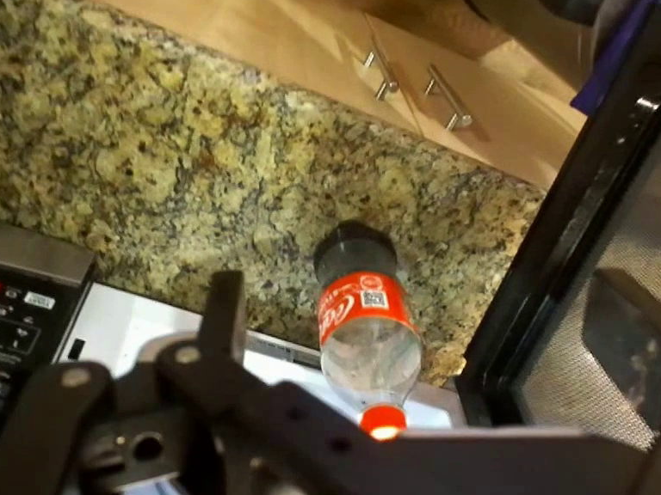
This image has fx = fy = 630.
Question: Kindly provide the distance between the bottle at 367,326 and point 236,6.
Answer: About 0.51 meters, straight-line.

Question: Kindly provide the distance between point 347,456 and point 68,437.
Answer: About 0.04 meters, straight-line.

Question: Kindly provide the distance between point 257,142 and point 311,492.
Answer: About 0.45 meters, straight-line.

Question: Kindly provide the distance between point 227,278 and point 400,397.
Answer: About 0.31 meters, straight-line.

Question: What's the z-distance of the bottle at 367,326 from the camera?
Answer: Somewhere near 0.45 meters.

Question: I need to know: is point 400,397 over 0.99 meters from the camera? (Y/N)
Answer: N

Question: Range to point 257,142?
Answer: Close to 0.51 meters.

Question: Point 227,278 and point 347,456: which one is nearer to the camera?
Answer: Looks like point 347,456.

